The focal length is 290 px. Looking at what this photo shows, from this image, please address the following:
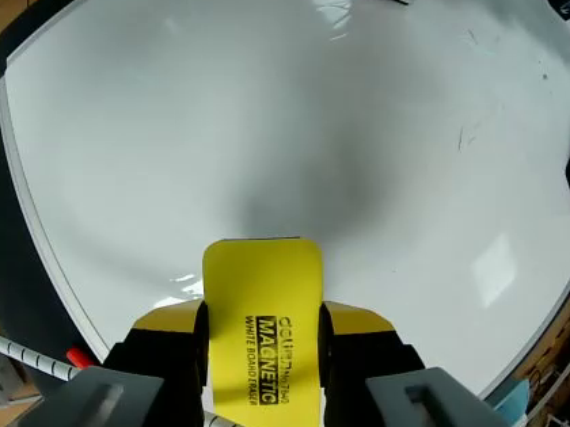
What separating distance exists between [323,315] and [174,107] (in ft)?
0.54

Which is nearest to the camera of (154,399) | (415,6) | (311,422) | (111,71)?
(154,399)

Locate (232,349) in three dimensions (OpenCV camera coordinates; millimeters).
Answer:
(-20, 55, 104)

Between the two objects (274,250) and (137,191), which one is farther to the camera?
(137,191)

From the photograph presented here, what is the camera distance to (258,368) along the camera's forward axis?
4.10 inches

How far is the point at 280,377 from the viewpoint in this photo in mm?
104

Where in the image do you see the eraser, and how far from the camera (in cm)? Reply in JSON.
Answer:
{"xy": [259, 339], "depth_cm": 10.6}

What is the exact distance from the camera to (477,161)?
0.20 m

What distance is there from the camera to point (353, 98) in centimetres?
19.2

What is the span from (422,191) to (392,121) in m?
0.06

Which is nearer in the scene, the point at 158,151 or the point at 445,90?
the point at 158,151

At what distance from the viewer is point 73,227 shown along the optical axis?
0.571 ft

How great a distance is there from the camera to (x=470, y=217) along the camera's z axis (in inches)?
8.00

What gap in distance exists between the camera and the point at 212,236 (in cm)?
18.4

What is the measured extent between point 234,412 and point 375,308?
5.10 inches

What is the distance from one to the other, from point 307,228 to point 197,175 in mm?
81

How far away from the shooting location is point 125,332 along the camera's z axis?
17.9cm

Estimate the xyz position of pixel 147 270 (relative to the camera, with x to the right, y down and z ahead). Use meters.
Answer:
(-0.094, 0.042, 0.180)
